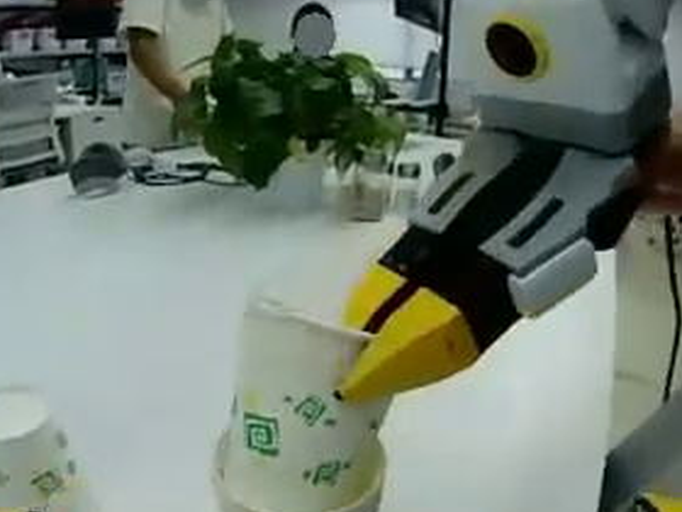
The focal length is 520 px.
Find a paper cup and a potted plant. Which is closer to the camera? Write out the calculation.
Paper cup: pixel (298, 442), depth ~ 18.1 cm
Potted plant: pixel (264, 113), depth ~ 75.4 cm
Depths: 18.1 < 75.4
Answer: paper cup
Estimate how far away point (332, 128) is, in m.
0.83
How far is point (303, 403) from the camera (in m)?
0.18
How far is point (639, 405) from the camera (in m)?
1.74
